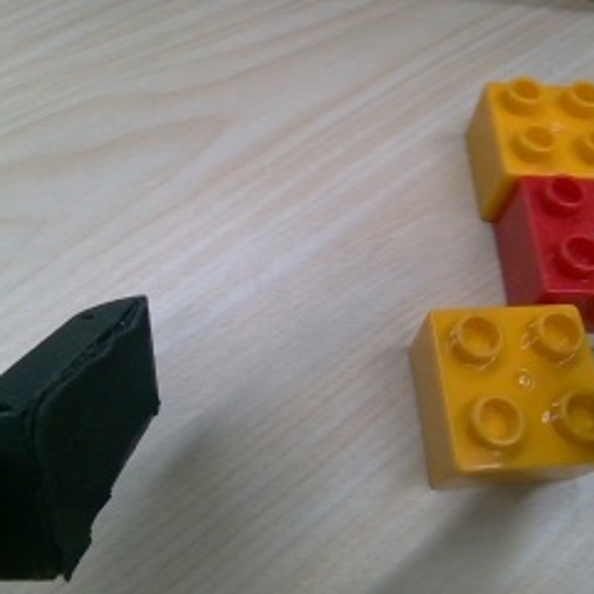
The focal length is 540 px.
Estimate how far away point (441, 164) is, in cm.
15.2
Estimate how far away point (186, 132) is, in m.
0.15
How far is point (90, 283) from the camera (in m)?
0.13
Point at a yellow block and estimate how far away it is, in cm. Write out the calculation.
Position in the image: (503, 365)
Edges: (510, 308), (522, 478)
Span in the image = sqrt((522 - 510)**2 + (478 - 308)**2) = 170 px
Physical span ~ 3.2 cm
Distance = focal length * physical span / span in the image = 540 * 3.2 / 170 = 10.2 cm
